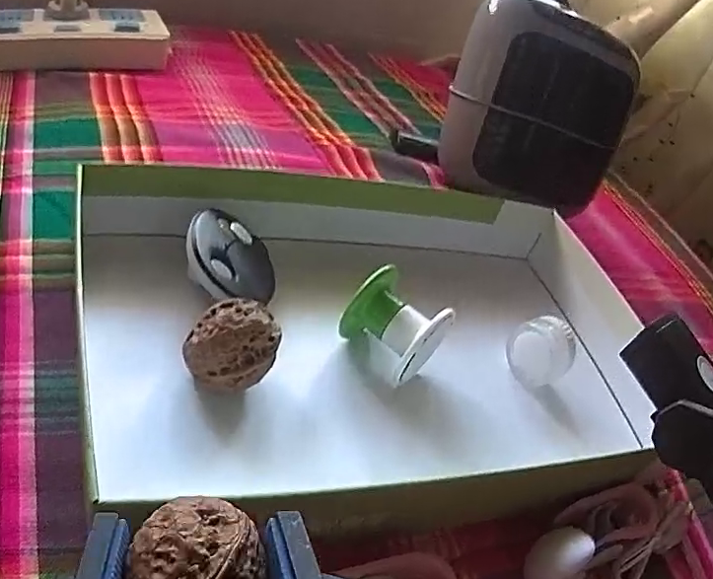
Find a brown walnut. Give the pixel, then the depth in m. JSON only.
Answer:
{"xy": [194, 573], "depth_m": 0.093}

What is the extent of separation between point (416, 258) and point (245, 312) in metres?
0.129

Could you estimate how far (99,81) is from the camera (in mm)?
351

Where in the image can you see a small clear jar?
(539, 351)

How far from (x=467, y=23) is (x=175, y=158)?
1.480 feet

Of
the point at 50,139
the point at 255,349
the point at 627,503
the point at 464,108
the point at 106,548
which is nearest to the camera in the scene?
the point at 106,548

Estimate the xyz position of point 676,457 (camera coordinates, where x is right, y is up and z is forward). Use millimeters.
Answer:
(93, -42, 151)

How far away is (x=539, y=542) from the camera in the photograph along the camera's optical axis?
179mm

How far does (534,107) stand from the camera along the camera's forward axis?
34.0cm

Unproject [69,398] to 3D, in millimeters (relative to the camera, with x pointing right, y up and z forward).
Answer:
(-89, -33, 173)

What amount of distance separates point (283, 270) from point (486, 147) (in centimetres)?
16.7

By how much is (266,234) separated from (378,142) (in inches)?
6.43

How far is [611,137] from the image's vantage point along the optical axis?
35.6cm

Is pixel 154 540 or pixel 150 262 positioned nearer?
pixel 154 540

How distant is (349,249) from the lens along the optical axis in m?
0.280

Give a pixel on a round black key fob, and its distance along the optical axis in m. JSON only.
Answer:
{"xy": [229, 255], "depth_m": 0.221}

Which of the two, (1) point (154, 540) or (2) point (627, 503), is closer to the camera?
(1) point (154, 540)

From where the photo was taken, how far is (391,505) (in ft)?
0.508

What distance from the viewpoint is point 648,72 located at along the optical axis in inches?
25.92

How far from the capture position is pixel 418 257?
0.296 m
